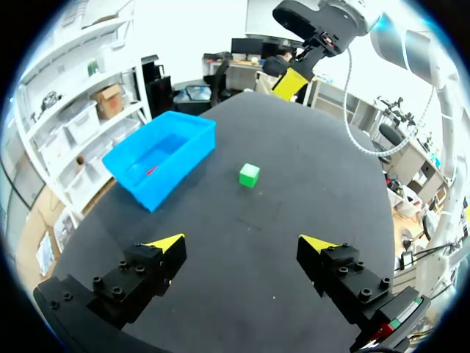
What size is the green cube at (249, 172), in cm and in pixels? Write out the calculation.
True span ~ 4.1 cm
Edge pixels: (245, 185), (252, 165)
Span in the image = sqrt((252 - 245)**2 + (185 - 165)**2) = 21 px
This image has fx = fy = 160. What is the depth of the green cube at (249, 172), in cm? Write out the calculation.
Depth = focal length * true span / span in the image = 160 * 4.1 / 21 = 31.2 cm
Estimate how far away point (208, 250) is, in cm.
21.4
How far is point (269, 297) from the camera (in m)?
0.17
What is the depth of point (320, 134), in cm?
48.2
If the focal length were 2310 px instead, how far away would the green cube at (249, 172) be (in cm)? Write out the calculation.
Depth = focal length * true span / span in the image = 2310 * 4.1 / 21 = 451.0 cm
